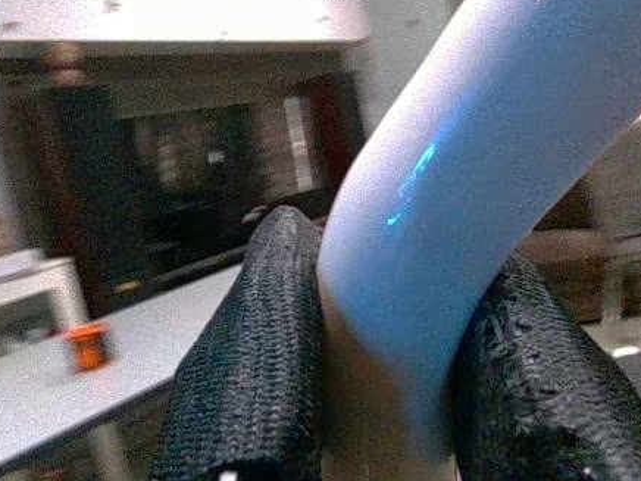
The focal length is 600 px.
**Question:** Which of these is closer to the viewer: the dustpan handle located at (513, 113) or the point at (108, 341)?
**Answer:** the dustpan handle located at (513, 113)

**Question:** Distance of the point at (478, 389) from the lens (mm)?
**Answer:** 65mm

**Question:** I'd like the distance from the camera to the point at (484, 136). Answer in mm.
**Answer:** 66mm

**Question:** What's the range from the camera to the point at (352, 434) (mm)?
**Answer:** 79mm

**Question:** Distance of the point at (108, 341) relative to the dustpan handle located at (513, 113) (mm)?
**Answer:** 1134mm

